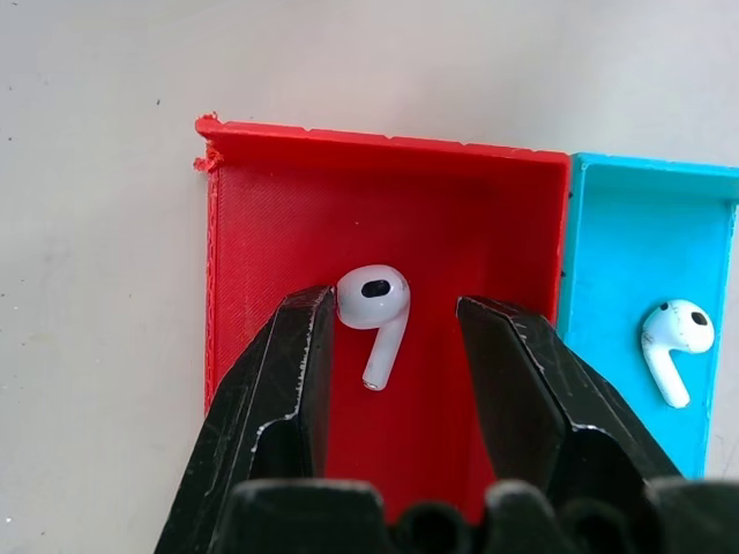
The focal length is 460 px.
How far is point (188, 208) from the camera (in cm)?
10.8
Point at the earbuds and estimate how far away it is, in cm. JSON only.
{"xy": [377, 301], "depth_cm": 10.4}
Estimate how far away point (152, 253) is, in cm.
10.9
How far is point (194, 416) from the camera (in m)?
0.11
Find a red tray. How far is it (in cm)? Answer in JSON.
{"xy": [278, 196], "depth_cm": 11.0}
